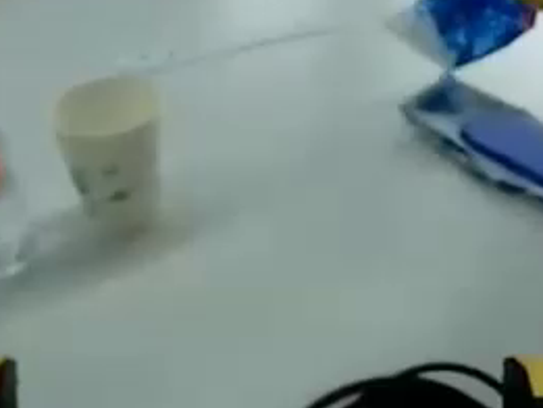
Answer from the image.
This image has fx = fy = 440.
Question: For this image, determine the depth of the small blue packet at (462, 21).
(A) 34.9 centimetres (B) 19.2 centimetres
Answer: (A) 34.9 centimetres

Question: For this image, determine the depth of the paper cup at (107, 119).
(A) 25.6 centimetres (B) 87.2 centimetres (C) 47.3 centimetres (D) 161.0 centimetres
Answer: (A) 25.6 centimetres

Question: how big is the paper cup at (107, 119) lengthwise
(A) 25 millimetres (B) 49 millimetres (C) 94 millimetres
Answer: (C) 94 millimetres

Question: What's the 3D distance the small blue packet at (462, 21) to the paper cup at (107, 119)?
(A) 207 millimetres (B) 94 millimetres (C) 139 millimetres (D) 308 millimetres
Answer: (D) 308 millimetres

